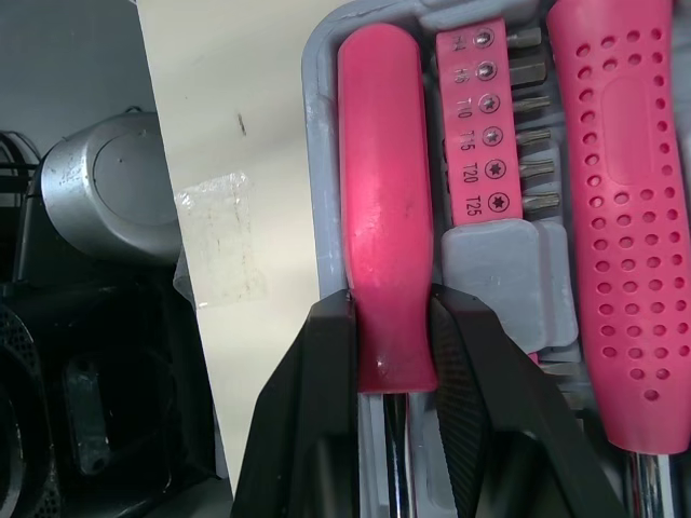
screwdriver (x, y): <384, 193>
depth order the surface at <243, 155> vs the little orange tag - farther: not in view
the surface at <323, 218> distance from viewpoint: 10.3 cm
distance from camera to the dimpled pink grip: 8.8 cm
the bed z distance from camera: no bed in this image
